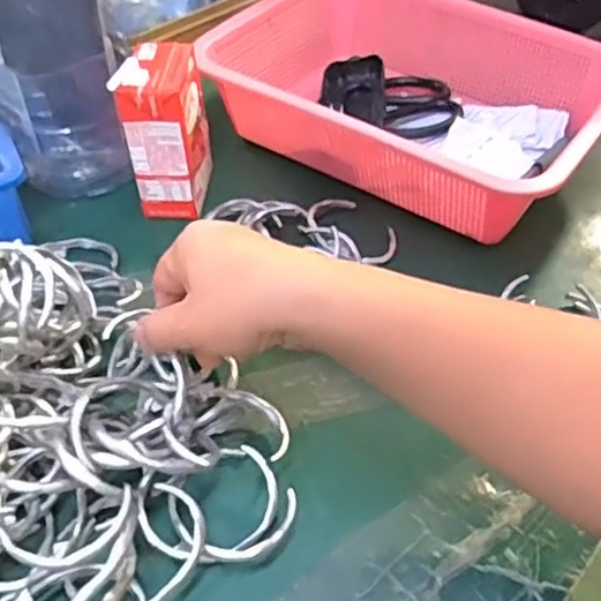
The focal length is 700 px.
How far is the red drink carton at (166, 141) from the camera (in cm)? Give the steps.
Endpoints: (143, 43), (191, 219)
Real size ≈ 13.1 cm
Size in the image = √((191 - 143)² + (219 - 43)²) = 182 px
Depth = focal length · real size / size in the image = 700 · 13.1 / 182 = 50.4 cm
